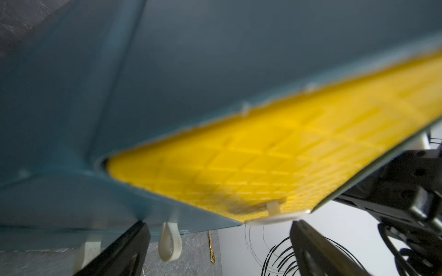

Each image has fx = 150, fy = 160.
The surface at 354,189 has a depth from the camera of 13.4cm.
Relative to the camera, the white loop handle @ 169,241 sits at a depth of 10.3cm.
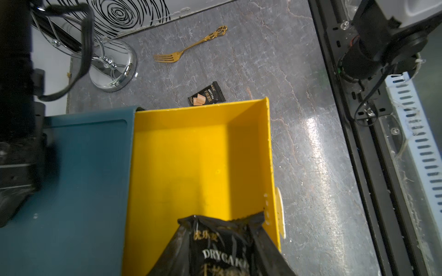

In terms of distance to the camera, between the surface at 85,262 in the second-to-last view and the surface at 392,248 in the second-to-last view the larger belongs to the surface at 392,248 in the second-to-last view.
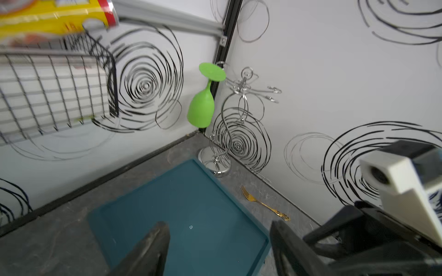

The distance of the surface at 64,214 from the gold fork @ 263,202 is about 57.9cm.
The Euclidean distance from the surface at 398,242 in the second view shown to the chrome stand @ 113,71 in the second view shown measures 71.7cm.
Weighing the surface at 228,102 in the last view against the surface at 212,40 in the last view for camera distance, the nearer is the surface at 212,40 in the last view.
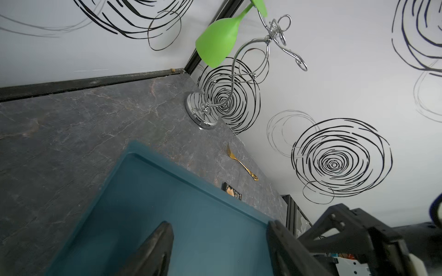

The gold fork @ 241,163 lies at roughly 60.6cm from the camera.
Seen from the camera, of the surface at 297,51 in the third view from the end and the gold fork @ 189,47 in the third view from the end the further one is the gold fork @ 189,47 in the third view from the end.
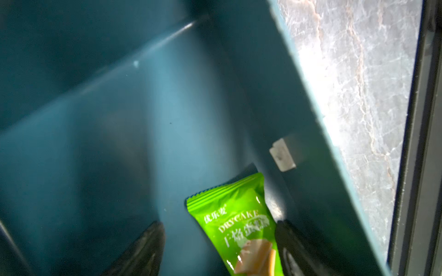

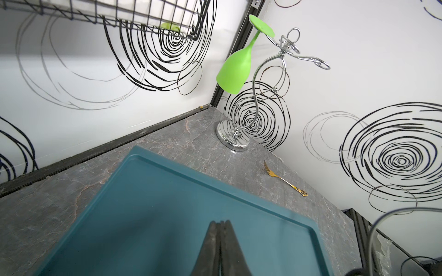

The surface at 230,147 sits 56.4cm from the camera.
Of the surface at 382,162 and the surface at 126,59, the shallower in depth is the surface at 126,59.
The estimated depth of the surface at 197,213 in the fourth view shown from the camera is 13.2cm.
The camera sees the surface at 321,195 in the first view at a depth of 9.7cm.
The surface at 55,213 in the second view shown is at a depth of 14.0cm.
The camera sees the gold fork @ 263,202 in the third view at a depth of 57.4cm.
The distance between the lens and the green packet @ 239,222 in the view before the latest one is 10.6cm.
